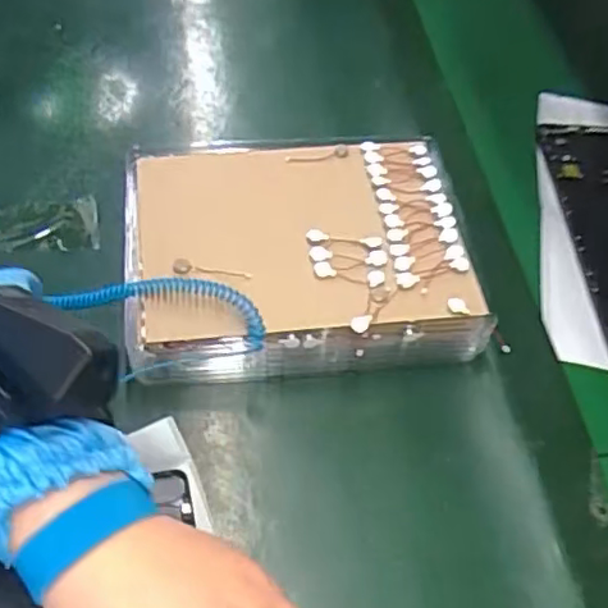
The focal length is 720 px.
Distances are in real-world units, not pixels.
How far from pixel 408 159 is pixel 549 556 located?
272mm

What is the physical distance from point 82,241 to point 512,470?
1.041 ft

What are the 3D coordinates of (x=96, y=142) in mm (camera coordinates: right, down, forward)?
(-160, -123, 557)

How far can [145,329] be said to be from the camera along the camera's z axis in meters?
0.41

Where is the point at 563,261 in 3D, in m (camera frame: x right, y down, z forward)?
(0.183, -0.029, 0.517)

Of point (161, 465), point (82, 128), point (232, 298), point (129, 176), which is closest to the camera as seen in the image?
point (161, 465)

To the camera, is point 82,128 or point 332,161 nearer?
point 332,161

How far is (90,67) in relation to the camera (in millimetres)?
605

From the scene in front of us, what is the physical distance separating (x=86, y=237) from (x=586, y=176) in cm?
38.4

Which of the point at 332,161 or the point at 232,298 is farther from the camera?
the point at 332,161

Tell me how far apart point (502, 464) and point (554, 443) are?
3.4 centimetres

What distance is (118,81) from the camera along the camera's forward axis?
1.917 feet

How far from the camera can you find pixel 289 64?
2.268ft

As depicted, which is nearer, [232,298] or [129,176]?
[232,298]

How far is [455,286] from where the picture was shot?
0.43 metres

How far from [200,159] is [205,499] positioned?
9.20 inches

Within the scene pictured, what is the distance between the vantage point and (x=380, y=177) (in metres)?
0.49

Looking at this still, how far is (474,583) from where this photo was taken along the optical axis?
1.206ft

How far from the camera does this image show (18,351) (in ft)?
0.90

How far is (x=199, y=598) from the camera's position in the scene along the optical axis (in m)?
0.25

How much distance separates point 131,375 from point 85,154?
0.750 ft

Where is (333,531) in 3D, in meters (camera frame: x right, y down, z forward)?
(0.016, 0.124, 0.382)

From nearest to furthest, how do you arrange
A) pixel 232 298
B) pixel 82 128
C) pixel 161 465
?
pixel 161 465, pixel 232 298, pixel 82 128
